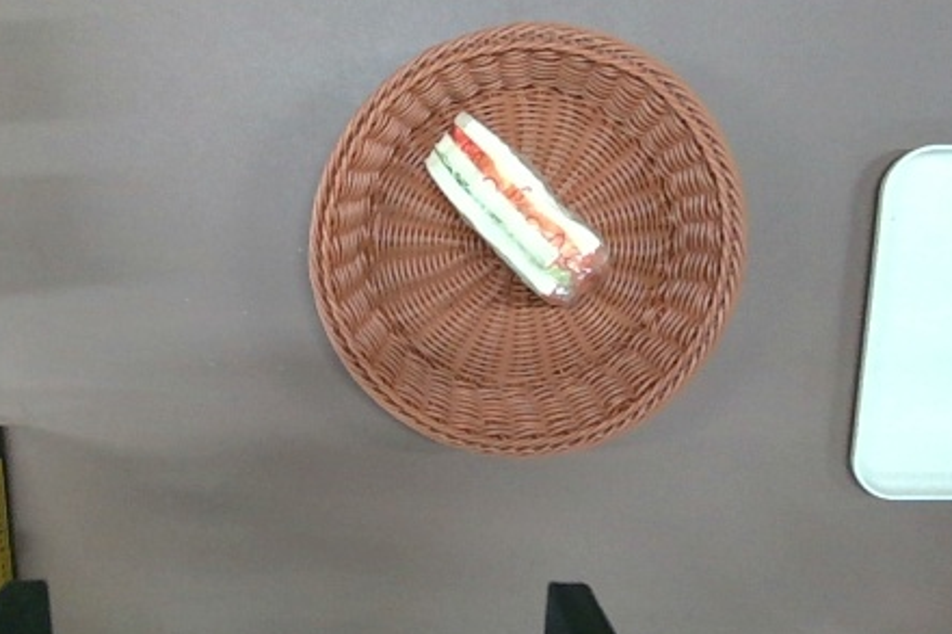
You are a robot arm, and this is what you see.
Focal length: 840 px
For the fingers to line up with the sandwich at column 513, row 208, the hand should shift 0.105 meters right.
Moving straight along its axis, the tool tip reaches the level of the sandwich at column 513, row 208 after 0.373 meters.
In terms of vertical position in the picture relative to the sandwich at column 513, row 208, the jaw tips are further down.
